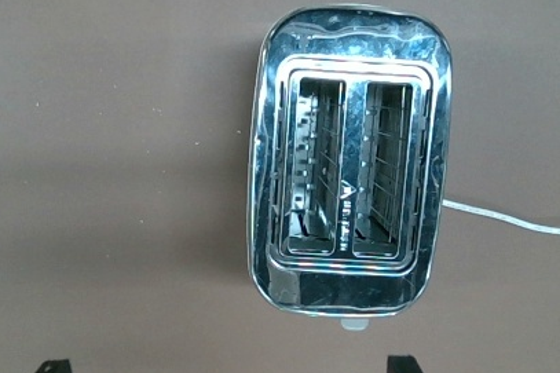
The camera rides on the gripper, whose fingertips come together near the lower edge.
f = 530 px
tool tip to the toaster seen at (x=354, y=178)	27 cm
